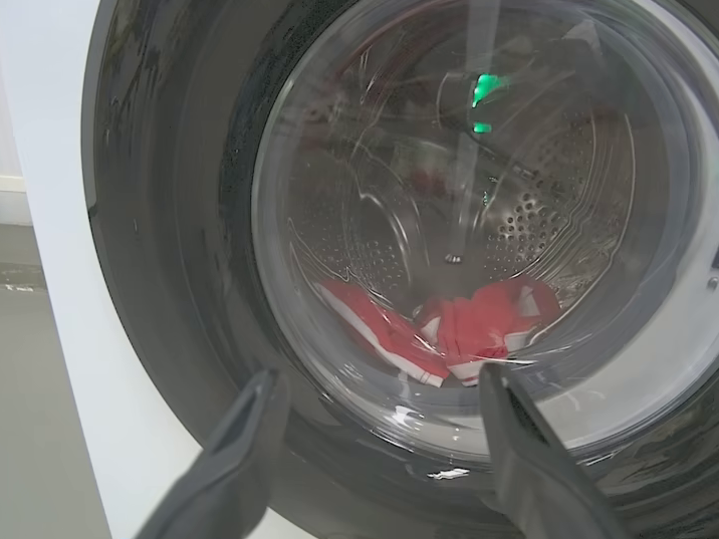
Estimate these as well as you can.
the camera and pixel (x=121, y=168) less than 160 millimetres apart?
no
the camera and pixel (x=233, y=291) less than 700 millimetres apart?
yes
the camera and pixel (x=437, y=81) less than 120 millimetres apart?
no
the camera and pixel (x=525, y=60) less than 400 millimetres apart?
yes
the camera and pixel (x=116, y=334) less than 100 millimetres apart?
no
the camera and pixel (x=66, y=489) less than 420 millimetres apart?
no
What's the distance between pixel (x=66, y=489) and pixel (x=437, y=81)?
619 millimetres
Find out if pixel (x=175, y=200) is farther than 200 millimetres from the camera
yes
